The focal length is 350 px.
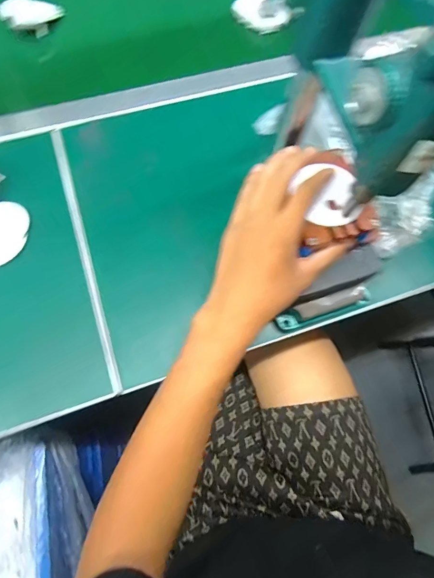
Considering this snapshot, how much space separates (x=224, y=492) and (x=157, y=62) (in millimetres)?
713

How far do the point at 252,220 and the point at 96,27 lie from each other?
578 mm

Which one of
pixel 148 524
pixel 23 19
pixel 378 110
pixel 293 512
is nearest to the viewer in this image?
pixel 378 110

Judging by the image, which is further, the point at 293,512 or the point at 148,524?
the point at 293,512

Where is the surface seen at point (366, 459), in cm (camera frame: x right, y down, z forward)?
(18.2, 20.8, 44.2)

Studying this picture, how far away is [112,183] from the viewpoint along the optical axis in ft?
1.342

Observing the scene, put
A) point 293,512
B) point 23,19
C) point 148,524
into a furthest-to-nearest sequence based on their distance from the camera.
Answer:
point 23,19 → point 293,512 → point 148,524

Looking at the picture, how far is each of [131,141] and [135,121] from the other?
0.085 feet

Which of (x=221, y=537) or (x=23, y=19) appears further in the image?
(x=23, y=19)

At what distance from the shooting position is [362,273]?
339 millimetres

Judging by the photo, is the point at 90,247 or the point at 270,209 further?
the point at 90,247

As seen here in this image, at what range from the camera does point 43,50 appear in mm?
601

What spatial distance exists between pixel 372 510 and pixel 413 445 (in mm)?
755

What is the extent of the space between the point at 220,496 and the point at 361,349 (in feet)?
2.665

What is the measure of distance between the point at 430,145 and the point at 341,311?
0.737ft

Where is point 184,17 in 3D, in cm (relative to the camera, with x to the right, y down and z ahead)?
(-5.9, -48.5, 60.3)

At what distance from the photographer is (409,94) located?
6.91 inches

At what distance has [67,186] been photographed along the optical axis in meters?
0.409

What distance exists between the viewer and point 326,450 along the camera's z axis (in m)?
0.433

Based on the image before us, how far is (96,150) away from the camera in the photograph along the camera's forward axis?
0.408 metres

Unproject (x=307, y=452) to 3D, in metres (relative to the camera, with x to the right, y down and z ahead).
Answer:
(0.110, 0.198, 0.439)

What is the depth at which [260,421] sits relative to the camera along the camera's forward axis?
48.5 cm

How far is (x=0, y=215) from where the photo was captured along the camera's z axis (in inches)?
14.93
